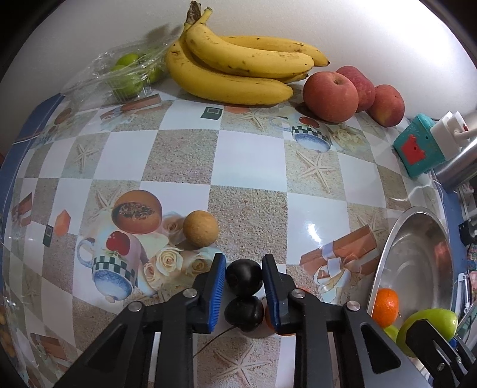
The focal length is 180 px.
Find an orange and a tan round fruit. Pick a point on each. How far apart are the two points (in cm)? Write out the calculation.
Orange: at (385, 305), depth ≈ 10.2 cm
Tan round fruit: at (201, 226), depth ≈ 12.1 cm
Difference in the image plane ≈ 16.2 cm
Depth difference = 12.1 − 10.2 = 1.9 cm
Distance = √(difference in the image plane² + depth difference²) = √(16.2² + 1.9²) = 16.3 cm
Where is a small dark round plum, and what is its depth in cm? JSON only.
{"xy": [244, 272], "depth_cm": 11.5}
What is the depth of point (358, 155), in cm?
18.8
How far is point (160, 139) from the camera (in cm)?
16.5
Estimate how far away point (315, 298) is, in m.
0.073
